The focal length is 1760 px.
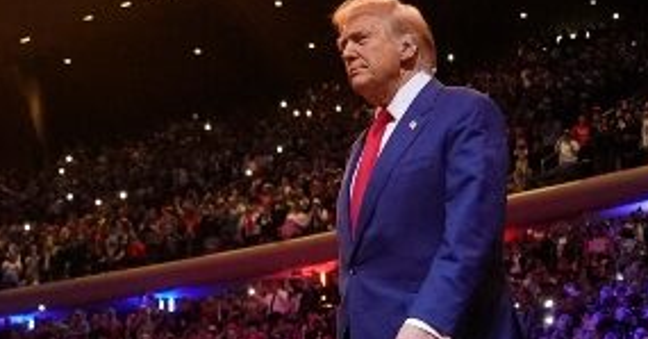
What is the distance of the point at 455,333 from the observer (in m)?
3.32

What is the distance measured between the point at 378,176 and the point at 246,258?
15395mm

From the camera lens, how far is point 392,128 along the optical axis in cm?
361

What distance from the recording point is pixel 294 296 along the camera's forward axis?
16.8 m

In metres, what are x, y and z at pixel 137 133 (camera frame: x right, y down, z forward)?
(-2.92, -0.57, 27.50)

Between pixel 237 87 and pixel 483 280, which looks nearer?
pixel 483 280

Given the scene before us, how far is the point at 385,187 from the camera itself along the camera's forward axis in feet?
11.6

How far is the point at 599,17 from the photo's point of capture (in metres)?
24.8

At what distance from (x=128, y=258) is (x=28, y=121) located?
27.5 feet

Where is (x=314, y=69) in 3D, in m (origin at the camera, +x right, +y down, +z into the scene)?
(-0.14, -1.48, 26.16)

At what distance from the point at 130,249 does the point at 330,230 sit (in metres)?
3.22

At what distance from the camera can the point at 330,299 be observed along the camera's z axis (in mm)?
16250

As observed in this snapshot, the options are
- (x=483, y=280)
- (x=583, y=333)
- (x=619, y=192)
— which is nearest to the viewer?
(x=483, y=280)

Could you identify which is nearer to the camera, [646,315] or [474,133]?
[474,133]

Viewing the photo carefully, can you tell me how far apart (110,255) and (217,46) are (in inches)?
252

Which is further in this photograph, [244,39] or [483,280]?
[244,39]

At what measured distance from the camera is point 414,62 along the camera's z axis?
366 centimetres

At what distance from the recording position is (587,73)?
19.4 meters

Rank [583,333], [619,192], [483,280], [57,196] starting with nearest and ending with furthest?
[483,280] < [583,333] < [619,192] < [57,196]

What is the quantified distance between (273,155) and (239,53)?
199 inches

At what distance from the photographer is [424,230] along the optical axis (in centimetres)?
348

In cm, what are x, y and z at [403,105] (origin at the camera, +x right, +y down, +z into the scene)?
(16, -13, 362)

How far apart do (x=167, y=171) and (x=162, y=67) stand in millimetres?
4018
